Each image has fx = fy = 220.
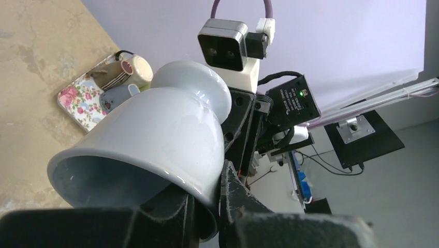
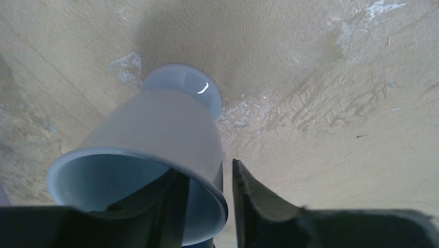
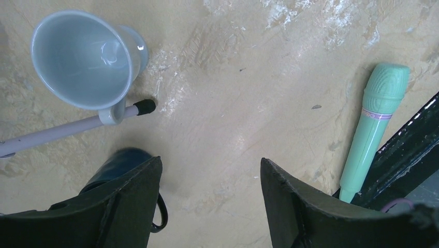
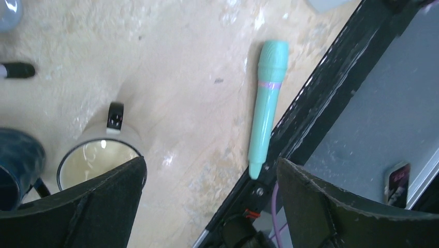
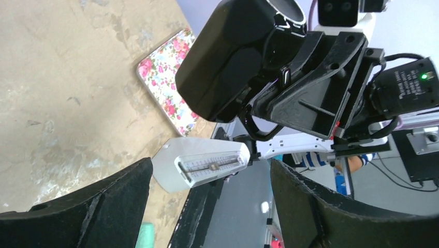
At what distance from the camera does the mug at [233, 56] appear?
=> 6.3 inches
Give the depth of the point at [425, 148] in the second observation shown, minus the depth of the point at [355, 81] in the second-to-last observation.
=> -9.6 inches
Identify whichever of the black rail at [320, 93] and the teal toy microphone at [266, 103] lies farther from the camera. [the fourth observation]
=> The black rail
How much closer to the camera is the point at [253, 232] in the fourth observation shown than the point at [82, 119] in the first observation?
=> 5.0 inches
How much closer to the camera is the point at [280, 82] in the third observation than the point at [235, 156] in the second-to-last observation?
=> 3.6 inches
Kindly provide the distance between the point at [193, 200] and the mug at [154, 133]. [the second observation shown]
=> 2.5 inches
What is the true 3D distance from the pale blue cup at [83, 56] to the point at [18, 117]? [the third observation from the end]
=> 6.9 inches
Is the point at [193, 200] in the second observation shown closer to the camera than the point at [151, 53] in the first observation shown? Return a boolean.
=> True
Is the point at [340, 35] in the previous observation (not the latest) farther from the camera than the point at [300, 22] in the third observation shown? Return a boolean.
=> True
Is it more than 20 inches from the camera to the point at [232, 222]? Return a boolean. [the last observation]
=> True
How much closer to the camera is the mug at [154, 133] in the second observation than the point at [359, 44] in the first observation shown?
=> 25.5 inches
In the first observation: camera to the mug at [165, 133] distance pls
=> 3.8 inches
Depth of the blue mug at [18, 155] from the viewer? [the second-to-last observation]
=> 9.2 inches
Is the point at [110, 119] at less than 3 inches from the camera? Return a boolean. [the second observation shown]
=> False
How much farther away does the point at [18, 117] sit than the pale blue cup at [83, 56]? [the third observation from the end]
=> 3.2 inches
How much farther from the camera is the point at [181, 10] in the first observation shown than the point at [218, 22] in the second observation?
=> 20.5 inches
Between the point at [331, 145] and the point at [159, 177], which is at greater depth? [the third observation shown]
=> The point at [331, 145]
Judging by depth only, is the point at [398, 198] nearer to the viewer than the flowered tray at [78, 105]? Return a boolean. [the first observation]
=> False
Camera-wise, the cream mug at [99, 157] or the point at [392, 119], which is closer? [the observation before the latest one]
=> The cream mug at [99, 157]
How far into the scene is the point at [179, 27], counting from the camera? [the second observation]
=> 5.7 inches
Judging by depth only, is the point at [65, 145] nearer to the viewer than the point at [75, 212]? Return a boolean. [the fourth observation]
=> False
